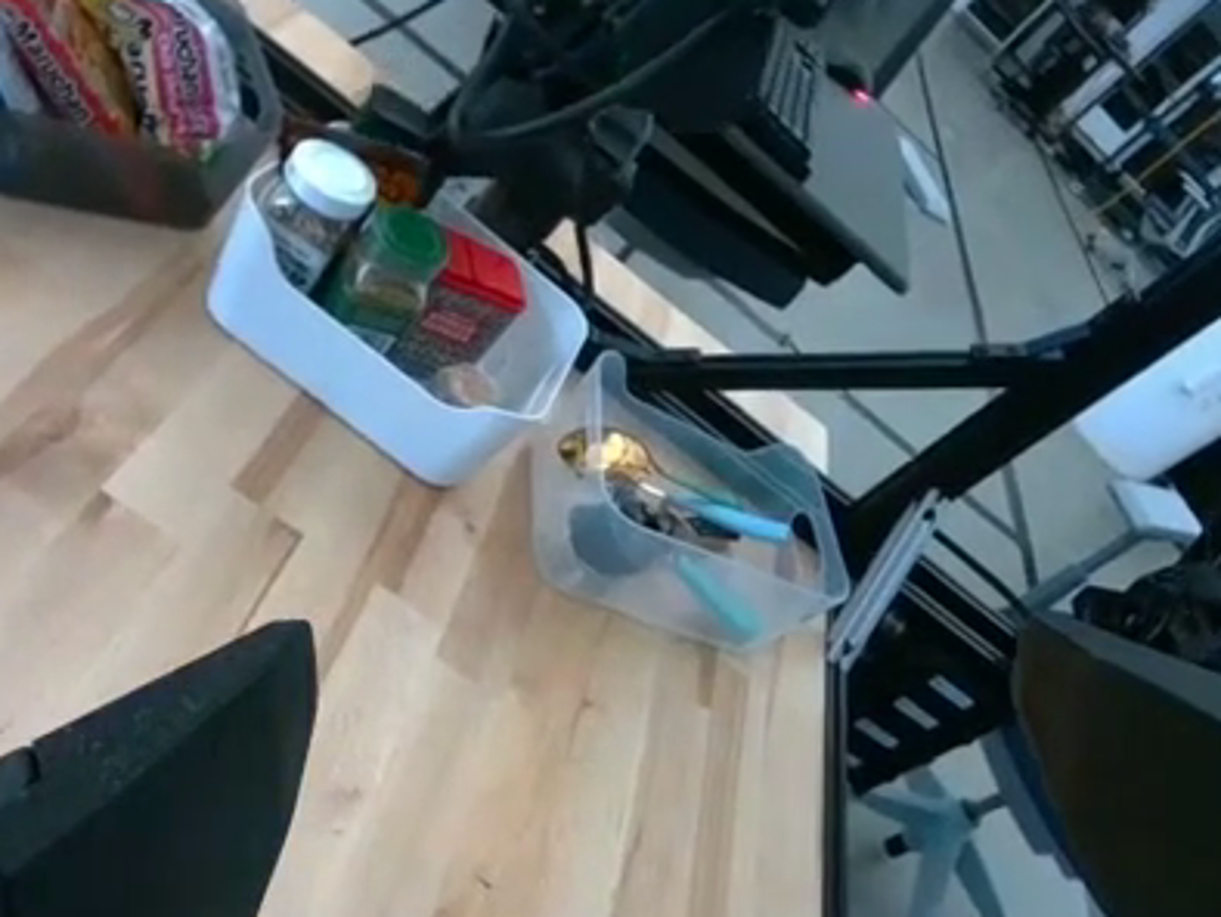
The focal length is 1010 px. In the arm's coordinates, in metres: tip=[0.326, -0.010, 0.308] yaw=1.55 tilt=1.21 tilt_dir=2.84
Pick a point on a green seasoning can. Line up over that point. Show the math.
Green seasoning can: at (395, 258)
Going straight down, the gripper lands: below the image
Error right in the image ≈ 0.028 m
Error up in the image ≈ 0.370 m
Image right, in the arm's axes = (cos(yaw), sin(yaw)) = (cos(1.55), sin(1.55)) = (0.021, 1.000)
Image up, in the arm's axes = (-sin(yaw), cos(yaw)) = (-1.000, 0.021)
Move = error right × image right + error up × image up = 0.028 × (0.021, 1.000) + 0.370 × (-1.000, 0.021) = (-0.369, 0.036) m
New position = tip + move = (0.326, -0.010) + (-0.369, 0.036) = (-0.043, 0.026) m
Distance to move = √((-0.369)² + 0.036²) = 0.371 m
Lined up to begin with (within 0.02 m)? 0.371 ≥ 0.02, so no
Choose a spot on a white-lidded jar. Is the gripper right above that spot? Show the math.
White-lidded jar: at (311, 193)
Going straight down, the gripper lands: below the image
Error right in the image ≈ -0.020 m
Error up in the image ≈ 0.384 m
Image right, in the arm's axes = (cos(yaw), sin(yaw)) = (cos(1.55), sin(1.55)) = (0.021, 1.000)
Image up, in the arm's axes = (-sin(yaw), cos(yaw)) = (-1.000, 0.021)
Move = error right × image right + error up × image up = -0.020 × (0.021, 1.000) + 0.384 × (-1.000, 0.021) = (-0.384, -0.012) m
New position = tip + move = (0.326, -0.010) + (-0.384, -0.012) = (-0.058, -0.022) m
Distance to move = √((-0.384)² + (-0.012)²) = 0.384 m
Lined up (within 0.02 m)? 0.384 ≥ 0.02, so no
